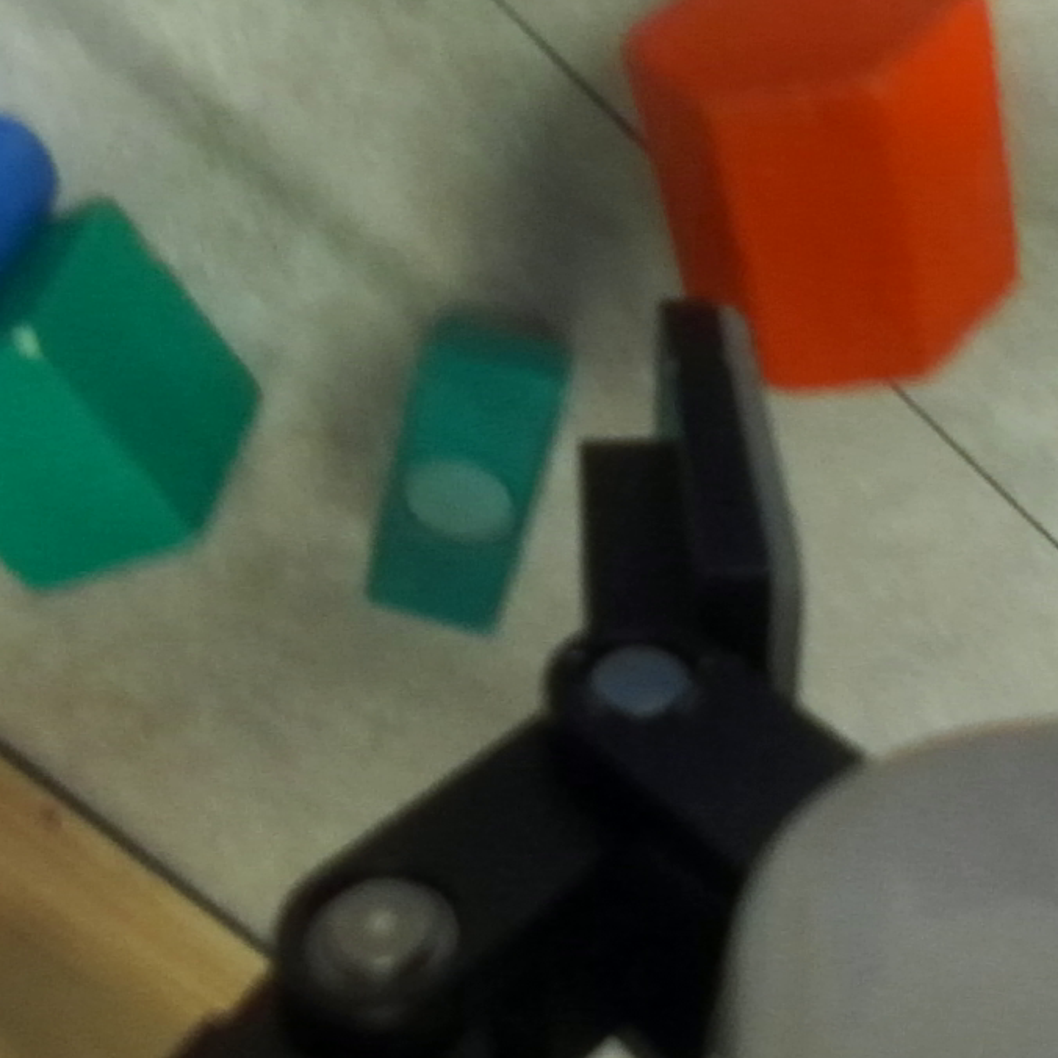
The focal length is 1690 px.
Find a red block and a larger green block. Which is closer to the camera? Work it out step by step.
Red block: at (827, 163), depth ≈ 18.1 cm
Larger green block: at (75, 396), depth ≈ 22.4 cm
Compare the depths: 18.1 < 22.4
Answer: red block
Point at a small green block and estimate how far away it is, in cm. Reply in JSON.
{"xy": [465, 468], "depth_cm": 23.1}
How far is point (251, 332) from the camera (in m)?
0.257
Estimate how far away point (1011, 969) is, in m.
0.071
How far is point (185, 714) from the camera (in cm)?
31.8
